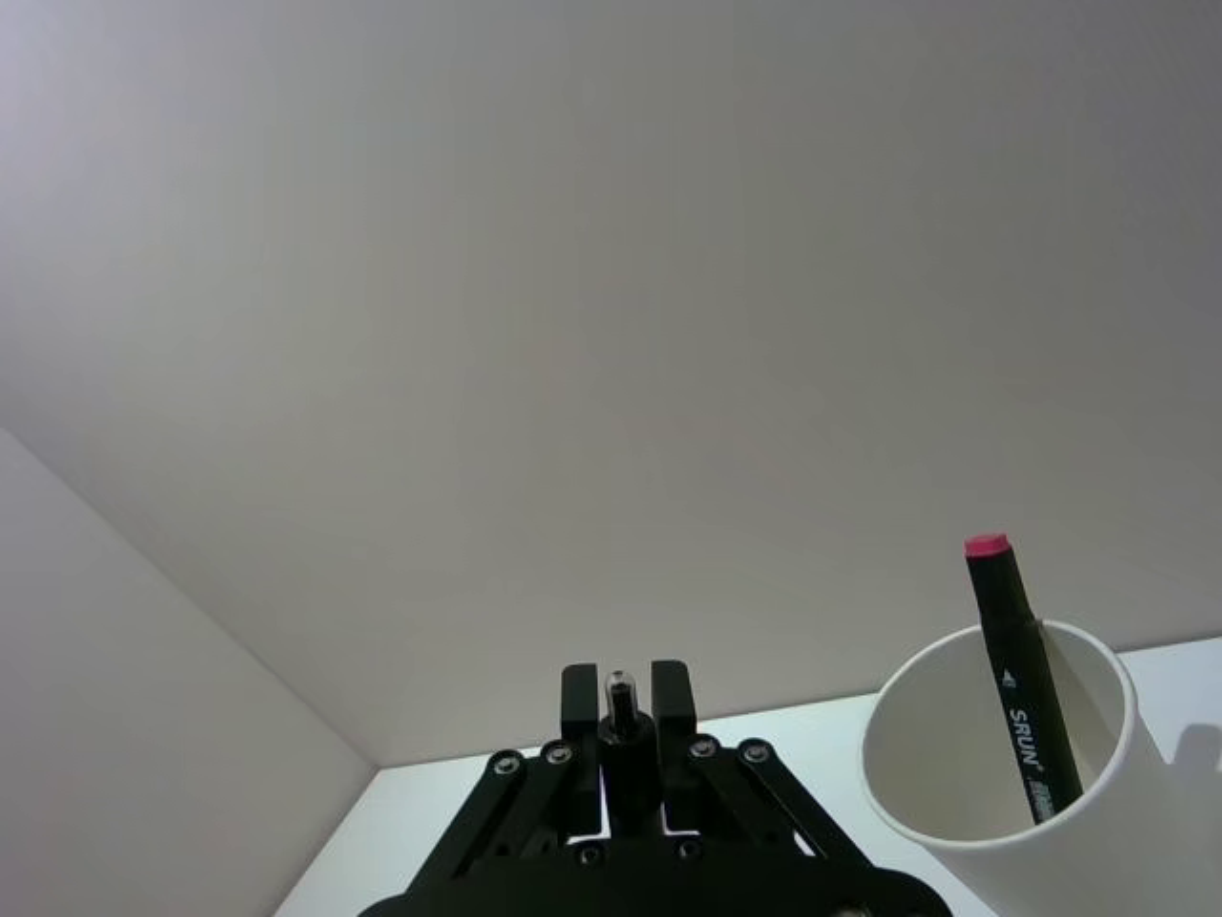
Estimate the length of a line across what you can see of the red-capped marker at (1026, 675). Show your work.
Physical size ~ 1.7 cm
Edge pixels: (996, 683), (1050, 670)
Size in pixels = sqrt((1050 - 996)**2 + (683 - 670)**2) = 56 px
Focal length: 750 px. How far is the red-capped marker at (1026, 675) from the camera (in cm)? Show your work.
Depth = focal length * physical size / size in pixels = 750 * 1.7 / 56 = 22.8 cm
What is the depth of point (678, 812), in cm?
14.7
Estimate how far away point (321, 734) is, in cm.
84.6
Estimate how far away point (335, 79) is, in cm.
34.5
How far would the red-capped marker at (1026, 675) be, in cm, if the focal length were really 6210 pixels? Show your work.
Depth = focal length * physical size / size in pixels = 6210 * 1.7 / 56 = 188.5 cm
